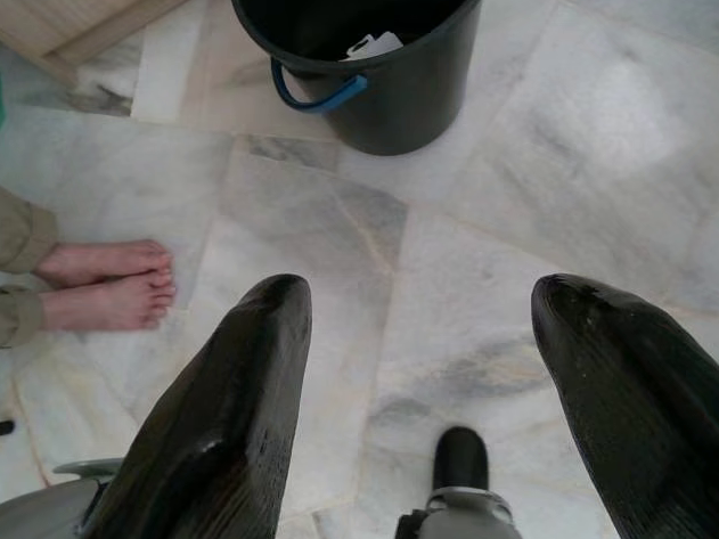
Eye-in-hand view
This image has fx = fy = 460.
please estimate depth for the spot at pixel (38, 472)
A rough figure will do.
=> 31 in
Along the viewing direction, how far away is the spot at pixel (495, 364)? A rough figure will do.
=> 26 in
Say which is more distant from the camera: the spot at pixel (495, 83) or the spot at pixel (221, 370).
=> the spot at pixel (495, 83)
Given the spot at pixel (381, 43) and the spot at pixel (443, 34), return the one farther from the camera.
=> the spot at pixel (381, 43)
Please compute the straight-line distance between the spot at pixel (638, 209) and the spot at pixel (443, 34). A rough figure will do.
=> 16 in
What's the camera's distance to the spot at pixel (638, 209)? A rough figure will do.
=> 26 in
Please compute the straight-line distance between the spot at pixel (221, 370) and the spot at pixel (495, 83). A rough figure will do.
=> 30 in
